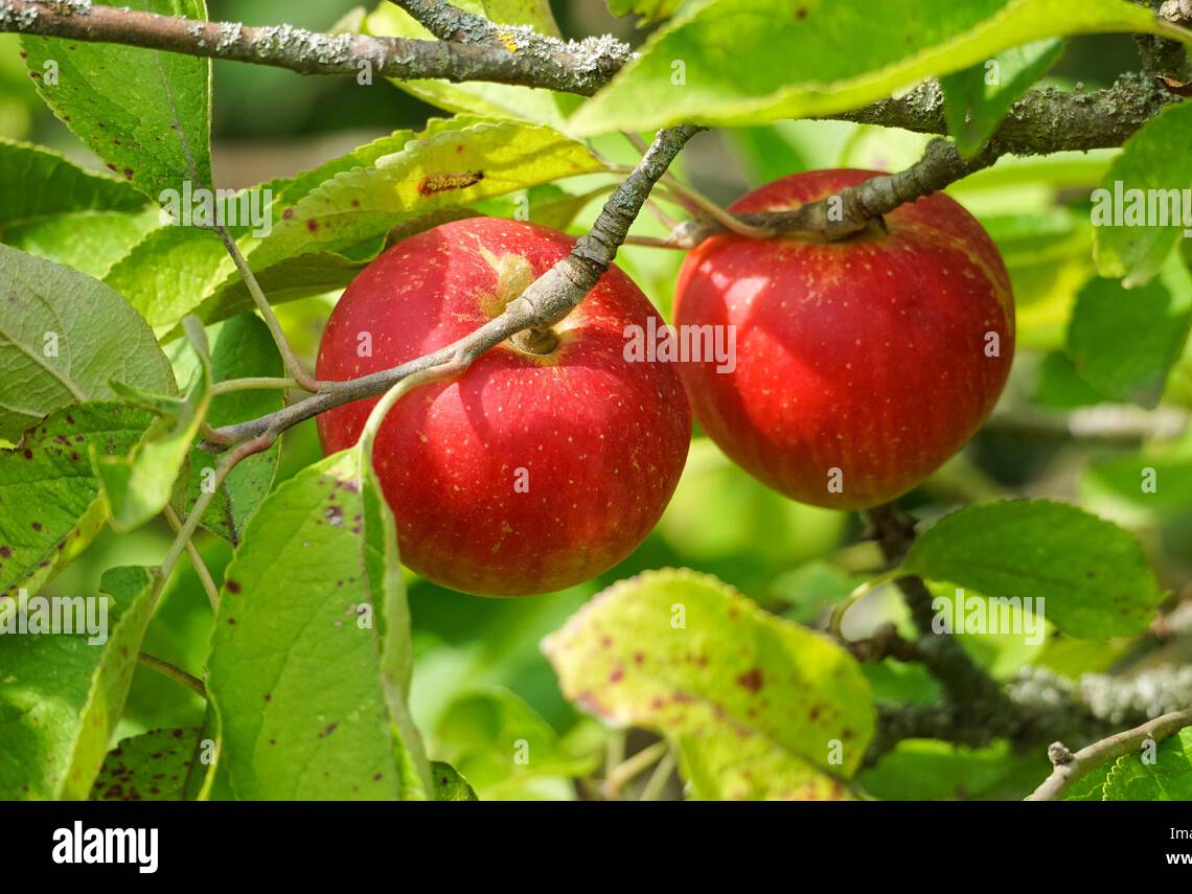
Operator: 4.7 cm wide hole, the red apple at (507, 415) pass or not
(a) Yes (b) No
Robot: (b) No
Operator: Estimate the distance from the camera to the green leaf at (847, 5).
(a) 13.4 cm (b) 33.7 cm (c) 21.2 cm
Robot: (b) 33.7 cm
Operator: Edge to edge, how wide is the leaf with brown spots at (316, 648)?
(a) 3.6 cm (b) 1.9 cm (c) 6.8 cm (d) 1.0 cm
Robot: (a) 3.6 cm
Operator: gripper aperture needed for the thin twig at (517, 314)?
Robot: 0.6 cm
